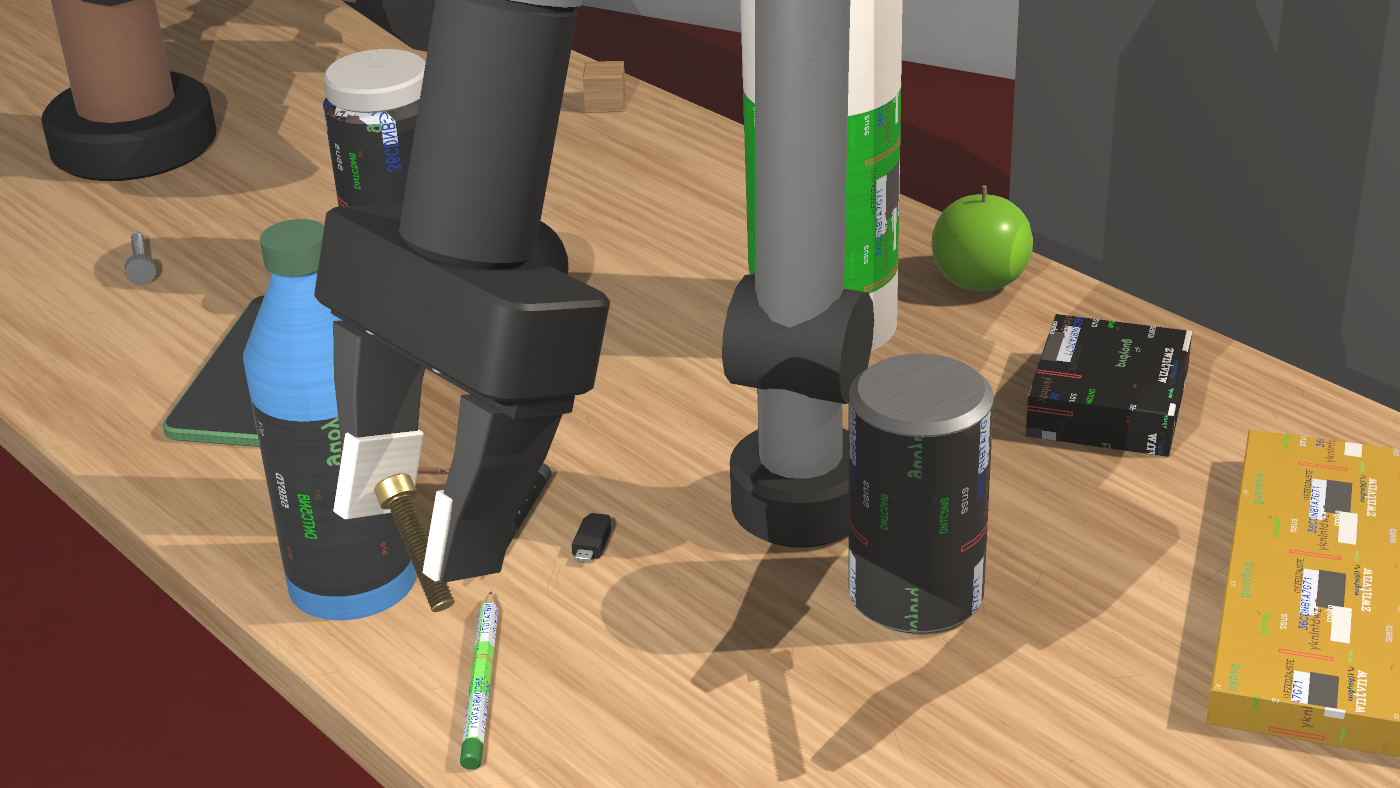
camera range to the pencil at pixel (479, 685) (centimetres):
92.7
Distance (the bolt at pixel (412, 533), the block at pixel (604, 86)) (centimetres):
85.8
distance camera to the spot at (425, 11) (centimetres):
127.6
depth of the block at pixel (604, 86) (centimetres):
144.5
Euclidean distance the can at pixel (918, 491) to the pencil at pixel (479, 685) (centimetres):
22.1
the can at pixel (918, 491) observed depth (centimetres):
90.8
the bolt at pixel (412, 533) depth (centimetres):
63.0
